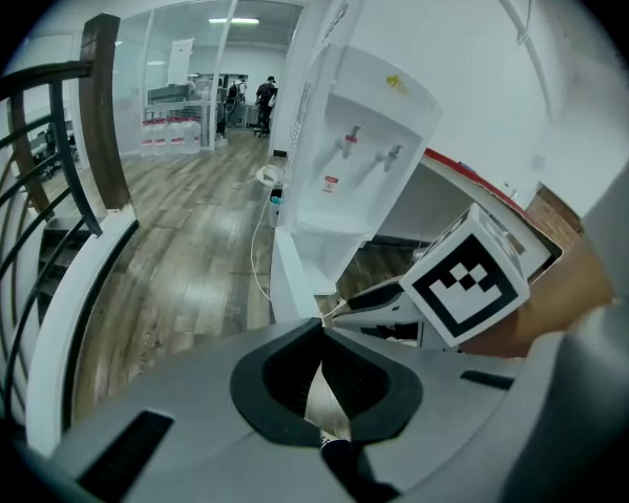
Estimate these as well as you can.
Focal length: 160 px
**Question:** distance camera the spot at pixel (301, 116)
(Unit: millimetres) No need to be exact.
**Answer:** Approximately 253 mm

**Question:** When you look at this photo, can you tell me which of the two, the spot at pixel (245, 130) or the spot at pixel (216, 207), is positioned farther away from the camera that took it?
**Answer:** The spot at pixel (245, 130)

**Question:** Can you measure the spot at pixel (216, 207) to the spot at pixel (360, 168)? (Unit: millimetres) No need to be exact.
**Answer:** Approximately 1096 mm

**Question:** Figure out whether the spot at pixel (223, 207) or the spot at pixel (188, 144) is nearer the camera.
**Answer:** The spot at pixel (223, 207)

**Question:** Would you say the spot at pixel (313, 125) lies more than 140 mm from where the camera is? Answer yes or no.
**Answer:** Yes

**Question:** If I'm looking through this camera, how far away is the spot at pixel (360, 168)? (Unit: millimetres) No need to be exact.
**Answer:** Approximately 350 mm

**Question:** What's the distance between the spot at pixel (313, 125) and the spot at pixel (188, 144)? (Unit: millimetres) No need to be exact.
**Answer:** Approximately 2607 mm

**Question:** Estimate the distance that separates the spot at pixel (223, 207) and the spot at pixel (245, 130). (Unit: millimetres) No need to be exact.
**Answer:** Approximately 4174 mm

